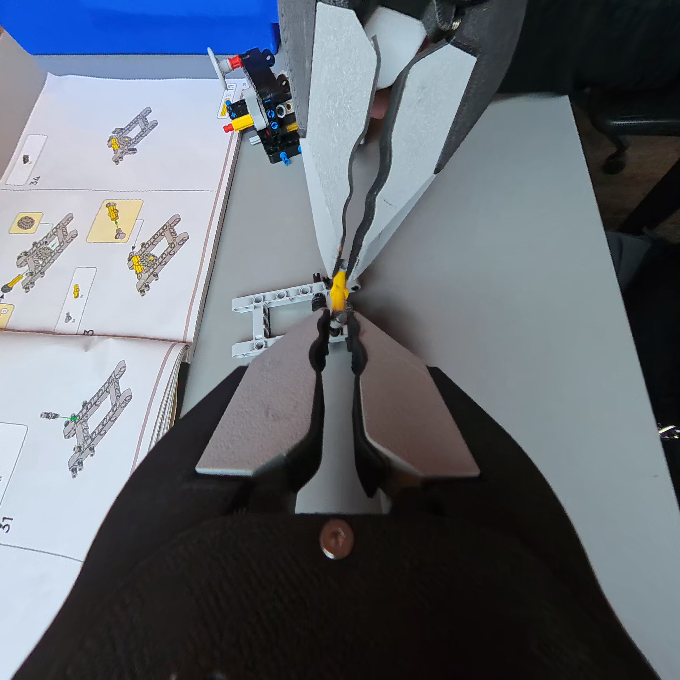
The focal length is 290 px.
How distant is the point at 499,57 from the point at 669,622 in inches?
10.36

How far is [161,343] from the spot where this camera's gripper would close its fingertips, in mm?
116

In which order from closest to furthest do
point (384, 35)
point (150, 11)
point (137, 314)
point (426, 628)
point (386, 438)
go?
1. point (426, 628)
2. point (386, 438)
3. point (384, 35)
4. point (137, 314)
5. point (150, 11)

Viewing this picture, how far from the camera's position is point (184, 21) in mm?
261

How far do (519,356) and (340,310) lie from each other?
0.387ft

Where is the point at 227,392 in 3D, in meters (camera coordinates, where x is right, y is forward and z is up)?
(-0.034, 0.085, -0.016)

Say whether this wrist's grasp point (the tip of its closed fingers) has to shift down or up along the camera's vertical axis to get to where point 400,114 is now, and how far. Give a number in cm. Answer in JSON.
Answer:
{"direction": "up", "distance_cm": 7.8}

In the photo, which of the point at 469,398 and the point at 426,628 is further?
the point at 469,398

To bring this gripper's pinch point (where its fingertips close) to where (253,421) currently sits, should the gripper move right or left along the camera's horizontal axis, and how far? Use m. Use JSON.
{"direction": "left", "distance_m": 0.023}

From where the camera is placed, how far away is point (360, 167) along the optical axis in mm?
232

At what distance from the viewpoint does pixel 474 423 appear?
7.6 cm

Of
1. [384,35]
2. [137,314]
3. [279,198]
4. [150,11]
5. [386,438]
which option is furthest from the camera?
[150,11]

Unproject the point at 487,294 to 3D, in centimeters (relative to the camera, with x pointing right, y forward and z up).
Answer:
(9.9, 19.3, 3.1)

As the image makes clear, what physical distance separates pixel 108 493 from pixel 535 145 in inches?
15.05

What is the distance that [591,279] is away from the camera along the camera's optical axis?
193 mm

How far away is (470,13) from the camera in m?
0.105

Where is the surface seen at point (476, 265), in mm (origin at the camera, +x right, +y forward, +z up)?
(96, 200, 52)

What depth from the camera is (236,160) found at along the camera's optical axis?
240mm

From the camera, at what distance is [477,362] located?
179 mm

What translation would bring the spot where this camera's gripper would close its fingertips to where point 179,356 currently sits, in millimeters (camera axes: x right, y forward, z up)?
(-98, 22, -25)

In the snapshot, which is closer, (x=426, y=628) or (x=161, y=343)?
(x=426, y=628)

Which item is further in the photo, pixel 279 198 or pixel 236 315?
pixel 279 198

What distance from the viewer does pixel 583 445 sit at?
161mm

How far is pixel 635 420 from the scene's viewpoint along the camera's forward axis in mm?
164

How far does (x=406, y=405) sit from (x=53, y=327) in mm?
242

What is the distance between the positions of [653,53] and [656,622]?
37.1 cm

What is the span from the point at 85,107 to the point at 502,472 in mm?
411
